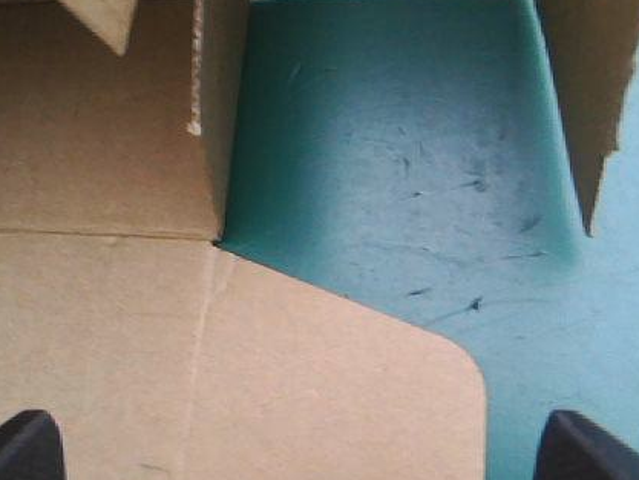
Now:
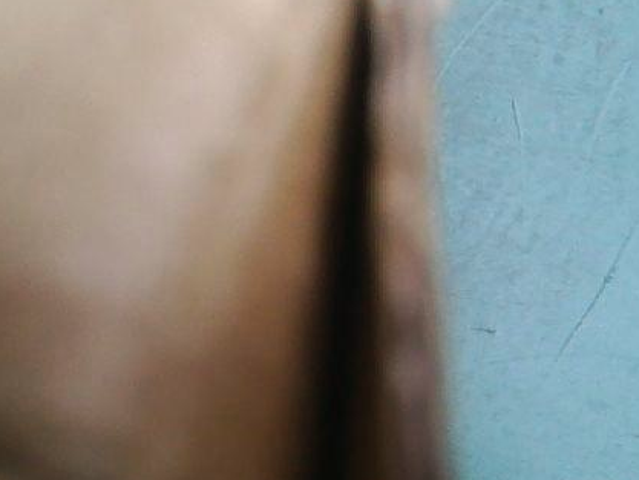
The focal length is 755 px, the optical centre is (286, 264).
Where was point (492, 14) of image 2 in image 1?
out of view
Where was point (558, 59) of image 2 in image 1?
out of view
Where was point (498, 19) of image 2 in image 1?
out of view
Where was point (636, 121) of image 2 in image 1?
out of view
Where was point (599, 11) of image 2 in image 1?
out of view
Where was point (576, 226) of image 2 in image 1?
out of view
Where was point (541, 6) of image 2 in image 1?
out of view
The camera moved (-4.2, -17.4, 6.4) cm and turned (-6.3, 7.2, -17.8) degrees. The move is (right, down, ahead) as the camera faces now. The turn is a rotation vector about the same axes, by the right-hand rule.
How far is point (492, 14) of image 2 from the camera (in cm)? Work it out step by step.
In image 1: out of view, so can't triangulate
Estimated depth ≈ 23.6 cm
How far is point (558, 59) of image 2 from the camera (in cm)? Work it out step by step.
In image 1: out of view, so can't triangulate
Estimated depth ≈ 23.2 cm
